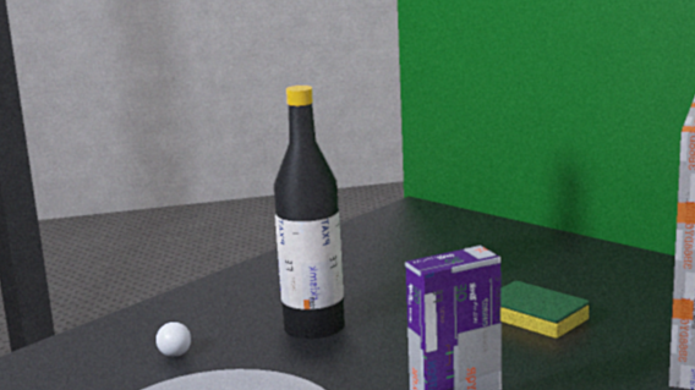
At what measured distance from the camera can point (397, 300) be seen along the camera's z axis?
1.404 metres

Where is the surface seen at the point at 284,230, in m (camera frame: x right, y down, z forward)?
(-0.074, 0.042, 1.273)

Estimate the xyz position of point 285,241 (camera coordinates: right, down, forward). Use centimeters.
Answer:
(-7.3, 5.5, 127.7)

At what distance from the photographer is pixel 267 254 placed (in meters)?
1.590

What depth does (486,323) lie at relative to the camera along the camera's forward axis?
42.50 inches

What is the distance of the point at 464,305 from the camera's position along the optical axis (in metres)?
1.063

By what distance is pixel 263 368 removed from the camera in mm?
1236

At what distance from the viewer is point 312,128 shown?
1.256m

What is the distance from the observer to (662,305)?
134.4cm

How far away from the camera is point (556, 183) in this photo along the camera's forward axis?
1.613 m

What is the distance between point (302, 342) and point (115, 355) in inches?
8.75

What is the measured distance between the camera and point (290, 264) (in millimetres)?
1282

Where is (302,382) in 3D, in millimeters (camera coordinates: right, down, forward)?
(-48, 202, 1160)
